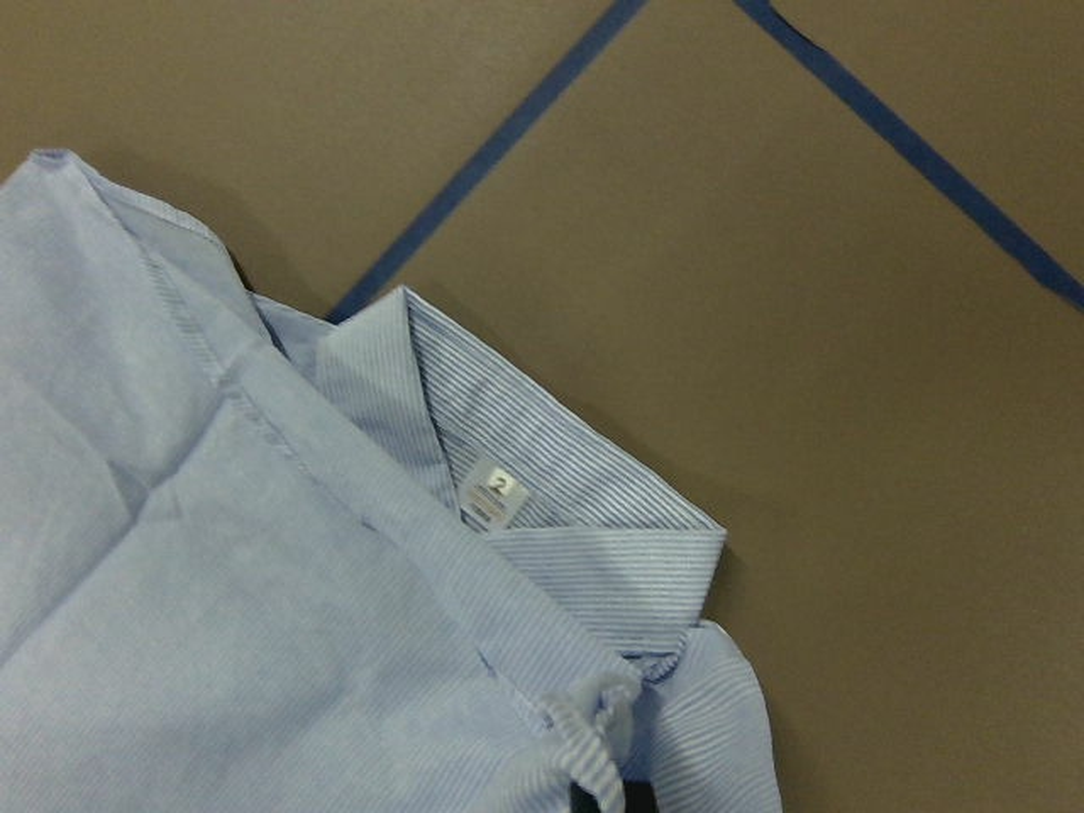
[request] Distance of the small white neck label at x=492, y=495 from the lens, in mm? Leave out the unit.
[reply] 321
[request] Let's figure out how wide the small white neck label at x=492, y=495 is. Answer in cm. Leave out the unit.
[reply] 2.5
